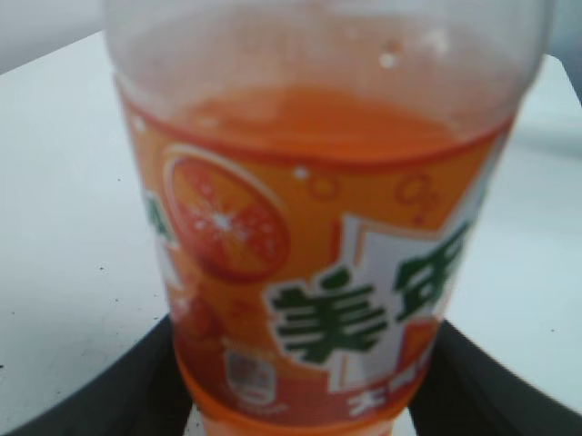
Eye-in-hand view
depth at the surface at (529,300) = 24.0 cm
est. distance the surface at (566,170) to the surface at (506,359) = 18.9 cm
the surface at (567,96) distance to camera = 42.9 cm
